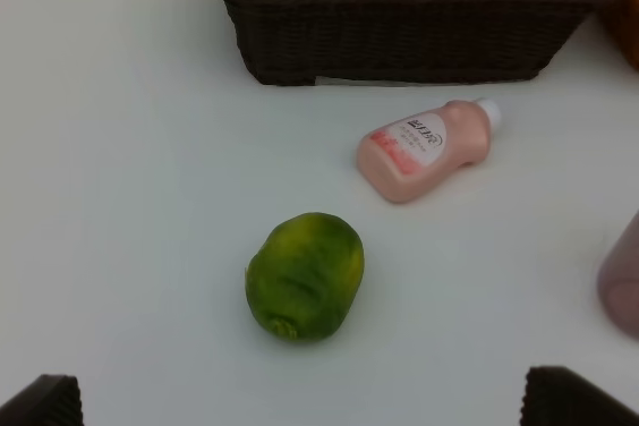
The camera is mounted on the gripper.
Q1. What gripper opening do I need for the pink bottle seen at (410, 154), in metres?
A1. 0.045

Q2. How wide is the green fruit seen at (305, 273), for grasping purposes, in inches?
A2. 2.2

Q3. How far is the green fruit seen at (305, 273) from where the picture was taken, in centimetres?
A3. 35.8

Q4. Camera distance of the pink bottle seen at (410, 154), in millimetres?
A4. 433

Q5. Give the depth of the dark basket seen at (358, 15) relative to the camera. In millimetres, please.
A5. 445

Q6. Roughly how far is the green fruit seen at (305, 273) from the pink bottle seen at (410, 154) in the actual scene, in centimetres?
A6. 12.4

